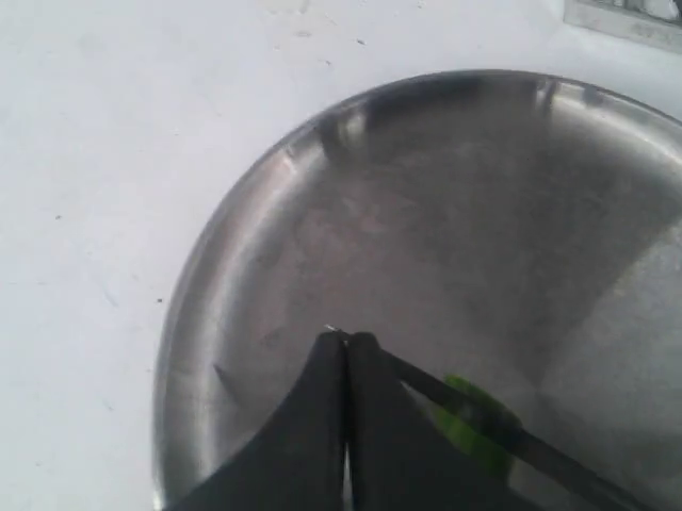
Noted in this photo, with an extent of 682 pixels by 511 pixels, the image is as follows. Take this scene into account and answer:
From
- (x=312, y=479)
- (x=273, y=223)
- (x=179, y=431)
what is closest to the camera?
(x=312, y=479)

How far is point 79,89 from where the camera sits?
23.5 cm

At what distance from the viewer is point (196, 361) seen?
18.4 centimetres

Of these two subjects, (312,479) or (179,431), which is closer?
(312,479)

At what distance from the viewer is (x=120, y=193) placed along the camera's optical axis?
0.705ft

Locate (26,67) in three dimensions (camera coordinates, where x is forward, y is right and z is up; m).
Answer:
(0.239, -0.142, 0.074)

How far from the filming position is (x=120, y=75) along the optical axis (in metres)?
0.240

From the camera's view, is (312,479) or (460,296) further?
(460,296)

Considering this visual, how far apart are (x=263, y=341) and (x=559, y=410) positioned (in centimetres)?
10.9

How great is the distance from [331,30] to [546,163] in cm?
12.0

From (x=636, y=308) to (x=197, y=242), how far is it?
0.561 ft

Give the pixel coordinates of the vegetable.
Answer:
(468,438)

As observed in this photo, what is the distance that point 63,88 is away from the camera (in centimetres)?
23.5

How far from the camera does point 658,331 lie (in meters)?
0.202

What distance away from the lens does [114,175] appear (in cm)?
21.8

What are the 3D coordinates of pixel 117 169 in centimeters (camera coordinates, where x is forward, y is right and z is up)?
(21.9, -9.2, 2.6)

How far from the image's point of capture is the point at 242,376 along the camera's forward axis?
18.6cm

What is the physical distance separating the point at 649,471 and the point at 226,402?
148 mm
